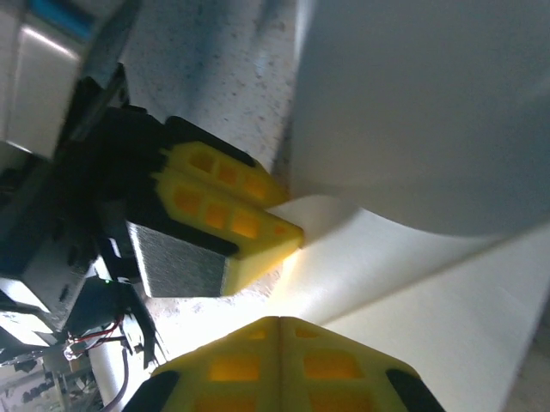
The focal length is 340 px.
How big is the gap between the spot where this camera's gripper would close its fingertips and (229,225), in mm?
43

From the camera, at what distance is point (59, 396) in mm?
2688

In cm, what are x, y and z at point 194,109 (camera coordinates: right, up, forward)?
(-5.0, 6.1, 20.6)

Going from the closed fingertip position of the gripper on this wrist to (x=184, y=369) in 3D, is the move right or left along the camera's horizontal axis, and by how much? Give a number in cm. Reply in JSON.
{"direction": "left", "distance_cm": 1.9}

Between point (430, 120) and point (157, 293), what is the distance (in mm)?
116

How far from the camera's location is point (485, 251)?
3.58 inches

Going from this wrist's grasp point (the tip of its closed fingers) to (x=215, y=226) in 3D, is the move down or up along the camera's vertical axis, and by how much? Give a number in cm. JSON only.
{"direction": "up", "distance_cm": 2.9}

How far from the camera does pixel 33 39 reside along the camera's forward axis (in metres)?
0.063

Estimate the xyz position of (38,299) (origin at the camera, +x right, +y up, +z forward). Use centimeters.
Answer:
(-6.7, -2.5, 9.4)

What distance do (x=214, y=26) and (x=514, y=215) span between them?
161 mm

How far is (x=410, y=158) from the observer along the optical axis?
10.3 cm

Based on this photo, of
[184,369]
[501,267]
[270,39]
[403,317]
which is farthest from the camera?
[270,39]

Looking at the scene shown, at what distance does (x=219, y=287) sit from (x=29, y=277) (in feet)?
0.198

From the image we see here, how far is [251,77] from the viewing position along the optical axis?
0.157 meters

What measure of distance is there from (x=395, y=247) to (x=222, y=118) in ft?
0.386

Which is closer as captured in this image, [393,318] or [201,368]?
[201,368]

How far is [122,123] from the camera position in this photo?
0.121 metres

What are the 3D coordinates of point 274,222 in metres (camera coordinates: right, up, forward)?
(-0.001, -0.005, 0.131)

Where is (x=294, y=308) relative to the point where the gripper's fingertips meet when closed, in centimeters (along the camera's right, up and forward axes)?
(0.7, -1.3, 6.7)

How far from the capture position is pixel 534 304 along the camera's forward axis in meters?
0.084

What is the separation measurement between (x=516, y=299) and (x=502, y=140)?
0.041 meters

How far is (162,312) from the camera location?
1.064ft

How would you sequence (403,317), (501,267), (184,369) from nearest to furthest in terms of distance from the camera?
(184,369), (501,267), (403,317)

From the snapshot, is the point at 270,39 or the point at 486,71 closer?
the point at 486,71

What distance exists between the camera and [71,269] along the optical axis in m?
0.109

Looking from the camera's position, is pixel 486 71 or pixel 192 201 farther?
pixel 192 201

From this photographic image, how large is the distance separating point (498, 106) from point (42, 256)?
0.413 ft
